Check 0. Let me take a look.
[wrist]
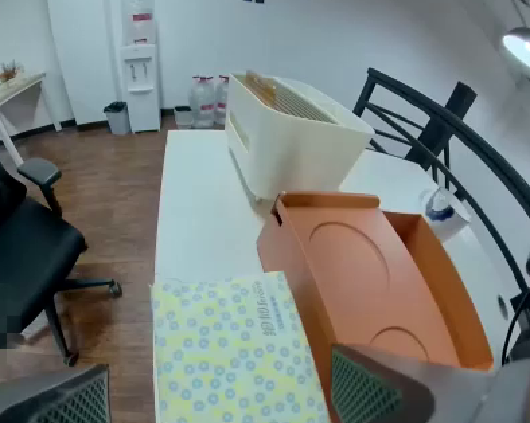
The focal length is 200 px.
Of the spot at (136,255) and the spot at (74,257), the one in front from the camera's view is the spot at (74,257).
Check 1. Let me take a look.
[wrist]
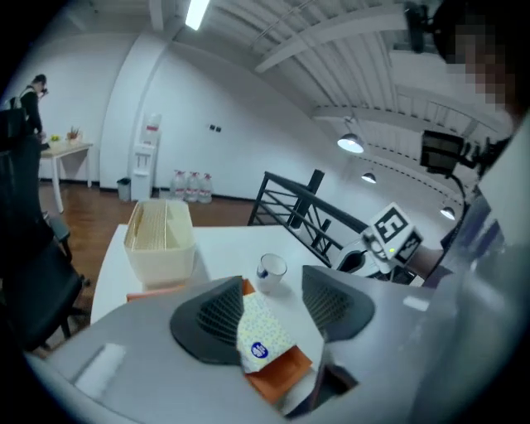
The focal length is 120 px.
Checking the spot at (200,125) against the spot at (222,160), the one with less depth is the spot at (200,125).
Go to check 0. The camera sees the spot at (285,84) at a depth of 349 millimeters.
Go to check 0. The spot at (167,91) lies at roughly 1938 millimeters from the camera.
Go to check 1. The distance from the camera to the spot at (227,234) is 515 millimeters.
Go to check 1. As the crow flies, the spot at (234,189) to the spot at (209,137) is 1112 millimeters.
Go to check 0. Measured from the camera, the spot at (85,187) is 1086 millimeters away.
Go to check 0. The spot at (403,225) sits 290 millimeters from the camera.
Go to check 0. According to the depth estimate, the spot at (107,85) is 1528 millimeters from the camera.
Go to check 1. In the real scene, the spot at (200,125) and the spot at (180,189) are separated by 1159 millimeters, point to point.
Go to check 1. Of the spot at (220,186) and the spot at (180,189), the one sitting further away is the spot at (220,186).
